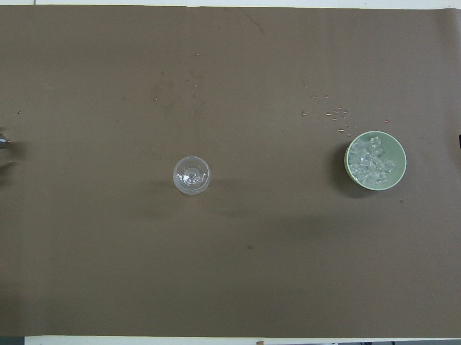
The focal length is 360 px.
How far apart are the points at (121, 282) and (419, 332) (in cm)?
68.9
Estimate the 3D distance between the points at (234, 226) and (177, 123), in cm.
28.2
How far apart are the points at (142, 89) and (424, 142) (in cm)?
69.1
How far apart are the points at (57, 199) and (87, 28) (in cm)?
42.7
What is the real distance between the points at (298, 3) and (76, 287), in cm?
87.9
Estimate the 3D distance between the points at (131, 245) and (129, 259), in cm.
3.3
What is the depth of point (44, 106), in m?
0.88
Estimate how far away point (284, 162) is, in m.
0.85
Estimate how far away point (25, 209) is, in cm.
84.1
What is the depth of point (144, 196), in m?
0.85
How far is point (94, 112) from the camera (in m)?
0.88
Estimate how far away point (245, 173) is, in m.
0.85
